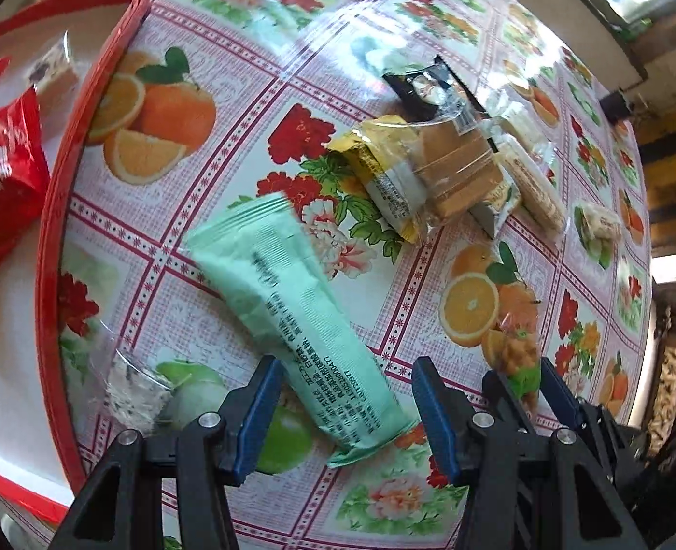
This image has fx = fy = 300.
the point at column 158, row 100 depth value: 11.6 cm
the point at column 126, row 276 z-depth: 11.5 cm
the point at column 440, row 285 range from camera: 16.1 cm
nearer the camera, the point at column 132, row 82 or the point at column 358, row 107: The point at column 132, row 82
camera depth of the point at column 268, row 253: 12.0 cm
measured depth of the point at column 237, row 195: 13.6 cm
